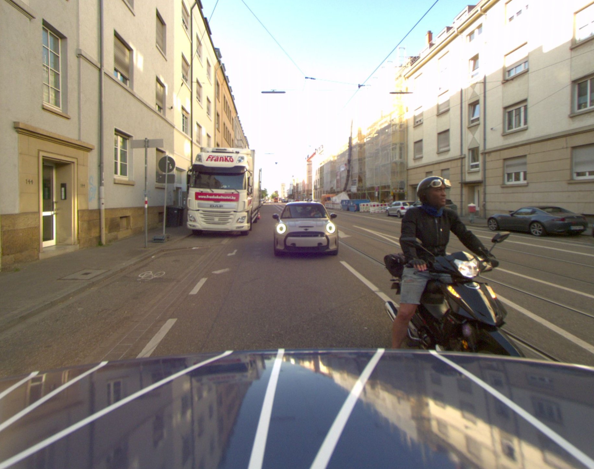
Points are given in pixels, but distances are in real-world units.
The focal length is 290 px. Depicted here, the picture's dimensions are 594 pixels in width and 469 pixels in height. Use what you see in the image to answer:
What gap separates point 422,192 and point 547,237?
1645cm

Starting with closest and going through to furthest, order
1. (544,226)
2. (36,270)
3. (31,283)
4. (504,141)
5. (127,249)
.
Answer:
(31,283) → (36,270) → (127,249) → (544,226) → (504,141)

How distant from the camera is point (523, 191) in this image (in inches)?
694

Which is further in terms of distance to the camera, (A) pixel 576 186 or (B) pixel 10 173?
(A) pixel 576 186

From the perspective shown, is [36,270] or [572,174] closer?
[36,270]

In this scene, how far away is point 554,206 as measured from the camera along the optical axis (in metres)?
15.9

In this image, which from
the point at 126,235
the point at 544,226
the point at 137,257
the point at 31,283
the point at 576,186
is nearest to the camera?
the point at 31,283

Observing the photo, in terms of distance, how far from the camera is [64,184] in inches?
289

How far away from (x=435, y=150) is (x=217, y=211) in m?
22.2

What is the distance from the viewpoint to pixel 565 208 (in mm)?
15351

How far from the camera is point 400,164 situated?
1246 inches

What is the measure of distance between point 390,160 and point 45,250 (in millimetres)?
32973

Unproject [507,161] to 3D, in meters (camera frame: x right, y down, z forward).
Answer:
(13.06, -4.62, 18.76)

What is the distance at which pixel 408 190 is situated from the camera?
31.5 metres

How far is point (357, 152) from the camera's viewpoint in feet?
139

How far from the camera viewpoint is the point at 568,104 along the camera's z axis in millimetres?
14641

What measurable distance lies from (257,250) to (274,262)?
6.40ft

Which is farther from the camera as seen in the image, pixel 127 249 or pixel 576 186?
pixel 576 186

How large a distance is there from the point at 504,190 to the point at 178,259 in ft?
64.9

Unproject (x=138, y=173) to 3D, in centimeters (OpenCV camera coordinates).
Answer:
(-644, -248, 1138)

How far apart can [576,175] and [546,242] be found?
5830 mm

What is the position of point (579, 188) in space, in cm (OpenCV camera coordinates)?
(1336, -224, 1461)

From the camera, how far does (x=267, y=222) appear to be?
68.5 ft
